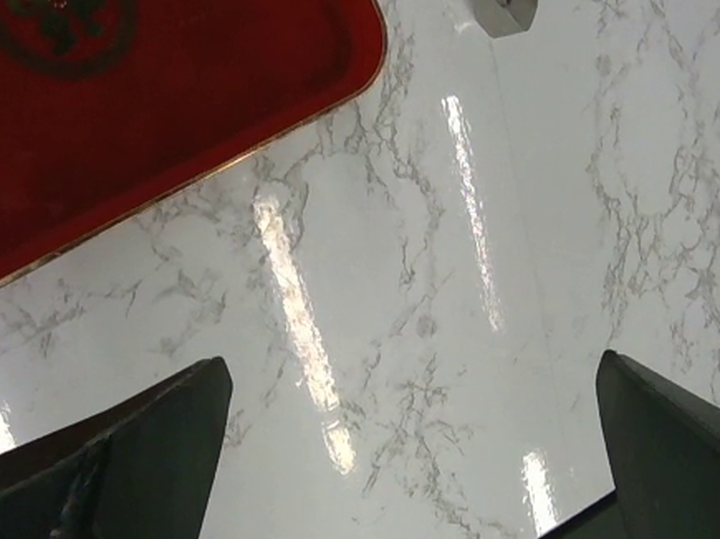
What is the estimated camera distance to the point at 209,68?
0.952 feet

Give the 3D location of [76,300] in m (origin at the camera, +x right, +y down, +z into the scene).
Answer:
(-0.118, 0.013, 0.281)

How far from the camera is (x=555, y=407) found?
15.79 inches

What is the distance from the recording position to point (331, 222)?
325mm

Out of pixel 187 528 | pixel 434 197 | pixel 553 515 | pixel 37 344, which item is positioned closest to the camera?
pixel 187 528

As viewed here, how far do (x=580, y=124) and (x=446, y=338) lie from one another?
0.15 meters

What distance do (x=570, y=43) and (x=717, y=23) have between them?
0.14 m

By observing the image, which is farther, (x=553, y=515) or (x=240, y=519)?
(x=553, y=515)

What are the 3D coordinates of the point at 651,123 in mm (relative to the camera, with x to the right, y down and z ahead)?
(189, -95, 408)

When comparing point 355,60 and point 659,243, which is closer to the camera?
point 355,60

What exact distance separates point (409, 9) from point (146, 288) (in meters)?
0.19

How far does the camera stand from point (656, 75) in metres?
0.41

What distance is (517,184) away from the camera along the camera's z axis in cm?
36.9

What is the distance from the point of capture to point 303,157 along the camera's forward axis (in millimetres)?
315

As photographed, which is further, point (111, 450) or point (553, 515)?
point (553, 515)

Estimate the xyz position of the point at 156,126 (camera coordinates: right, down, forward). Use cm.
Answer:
(-8.5, -6.0, 28.4)

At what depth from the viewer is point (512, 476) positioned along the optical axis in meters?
0.39

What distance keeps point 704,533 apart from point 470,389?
0.939 ft

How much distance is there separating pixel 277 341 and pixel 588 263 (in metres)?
0.20

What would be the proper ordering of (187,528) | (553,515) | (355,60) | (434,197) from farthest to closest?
(553,515) > (434,197) > (355,60) > (187,528)

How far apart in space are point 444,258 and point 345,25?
129 millimetres

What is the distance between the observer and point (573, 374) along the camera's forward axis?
0.40 metres

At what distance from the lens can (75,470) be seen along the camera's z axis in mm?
87
